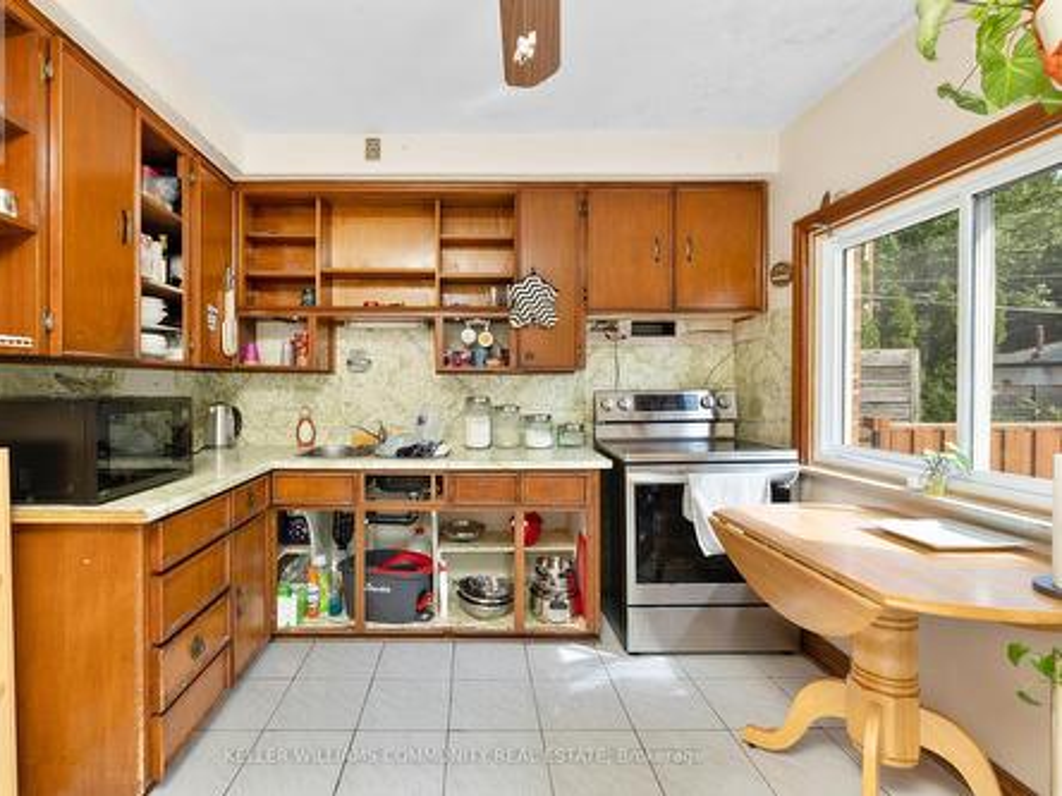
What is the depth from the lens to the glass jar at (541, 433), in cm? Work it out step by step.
Edges: (538, 412), (538, 449)
Physical size parallel to the image plane: about 19.3 cm
Size in pixels = 449 - 412 = 37 px
Focal length: about 550 px
Distance = focal length * physical size / size in pixels = 550 * 19.3 / 37 = 286.9 cm
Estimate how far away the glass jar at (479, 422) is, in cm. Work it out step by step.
Edges: (478, 395), (477, 449)
Physical size parallel to the image plane: about 29.1 cm
Size in pixels = sqrt((478 - 477)^2 + (449 - 395)^2) = 54 px
Distance = focal length * physical size / size in pixels = 550 * 29.1 / 54 = 296.4 cm
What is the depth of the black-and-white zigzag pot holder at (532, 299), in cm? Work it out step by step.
Edges: (532, 270), (532, 327)
Physical size parallel to the image plane: about 29.1 cm
Size in pixels = 327 - 270 = 57 px
Distance = focal length * physical size / size in pixels = 550 * 29.1 / 57 = 280.8 cm
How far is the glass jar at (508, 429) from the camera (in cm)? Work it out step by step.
Edges: (506, 404), (506, 448)
Physical size parallel to the image plane: about 24.4 cm
Size in pixels = 448 - 404 = 44 px
Distance = focal length * physical size / size in pixels = 550 * 24.4 / 44 = 305.0 cm
